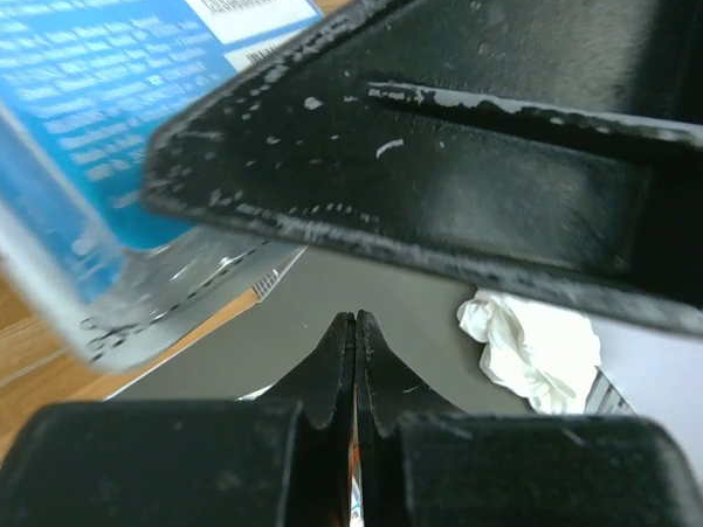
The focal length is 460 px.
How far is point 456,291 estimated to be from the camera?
711 millimetres

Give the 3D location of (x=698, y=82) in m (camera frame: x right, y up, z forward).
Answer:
(0.046, 0.024, 0.060)

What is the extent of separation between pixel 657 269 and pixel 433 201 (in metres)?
0.032

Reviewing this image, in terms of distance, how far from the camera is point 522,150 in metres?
0.065

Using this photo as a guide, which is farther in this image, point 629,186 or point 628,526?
point 629,186

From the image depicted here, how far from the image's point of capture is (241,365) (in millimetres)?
511

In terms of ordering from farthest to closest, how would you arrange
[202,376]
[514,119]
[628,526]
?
[202,376] → [514,119] → [628,526]

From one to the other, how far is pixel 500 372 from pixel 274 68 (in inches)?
25.41

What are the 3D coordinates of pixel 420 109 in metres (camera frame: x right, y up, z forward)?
(0.010, 0.022, 0.064)

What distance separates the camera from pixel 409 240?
6.5 centimetres

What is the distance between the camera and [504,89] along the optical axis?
0.212 ft

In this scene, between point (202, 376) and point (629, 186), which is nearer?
point (629, 186)

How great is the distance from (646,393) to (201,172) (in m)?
0.896

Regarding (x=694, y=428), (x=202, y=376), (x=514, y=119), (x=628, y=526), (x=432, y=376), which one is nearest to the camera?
(x=628, y=526)

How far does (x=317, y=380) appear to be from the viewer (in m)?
0.089

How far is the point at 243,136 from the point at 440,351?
24.30 inches

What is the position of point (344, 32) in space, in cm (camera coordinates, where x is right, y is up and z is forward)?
(-0.1, 3.3, 6.4)

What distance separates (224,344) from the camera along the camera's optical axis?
1.677ft

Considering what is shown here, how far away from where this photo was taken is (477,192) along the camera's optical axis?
6.5 centimetres

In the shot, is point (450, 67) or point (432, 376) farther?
point (432, 376)

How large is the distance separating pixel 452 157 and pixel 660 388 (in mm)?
866

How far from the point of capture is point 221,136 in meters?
0.066
